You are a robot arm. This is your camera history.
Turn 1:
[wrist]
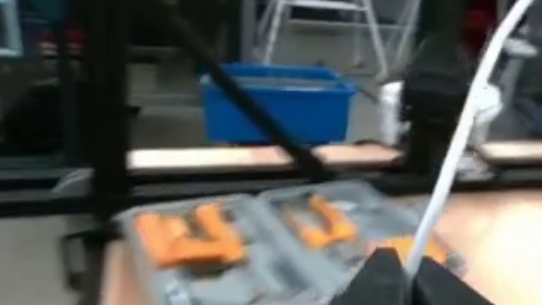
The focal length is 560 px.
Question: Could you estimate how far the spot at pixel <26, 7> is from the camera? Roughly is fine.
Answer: 212 centimetres

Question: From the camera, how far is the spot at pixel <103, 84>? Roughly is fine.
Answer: 53 centimetres

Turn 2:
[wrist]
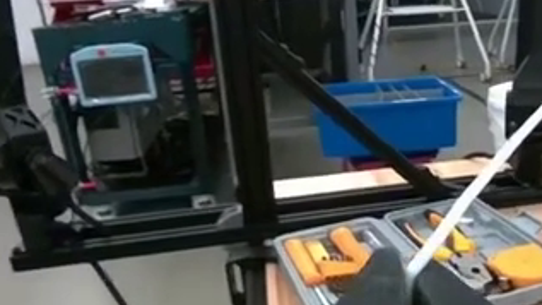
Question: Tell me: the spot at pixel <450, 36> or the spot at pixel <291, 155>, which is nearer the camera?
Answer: the spot at pixel <291, 155>

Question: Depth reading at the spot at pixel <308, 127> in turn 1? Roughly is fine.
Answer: 203 centimetres

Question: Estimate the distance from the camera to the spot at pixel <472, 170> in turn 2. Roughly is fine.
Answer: 77 centimetres

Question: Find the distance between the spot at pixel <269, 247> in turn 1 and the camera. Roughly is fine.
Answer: 48 centimetres

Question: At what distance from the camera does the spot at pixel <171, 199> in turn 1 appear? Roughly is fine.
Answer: 58 centimetres

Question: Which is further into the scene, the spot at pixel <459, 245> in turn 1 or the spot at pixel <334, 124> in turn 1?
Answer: the spot at pixel <334, 124> in turn 1

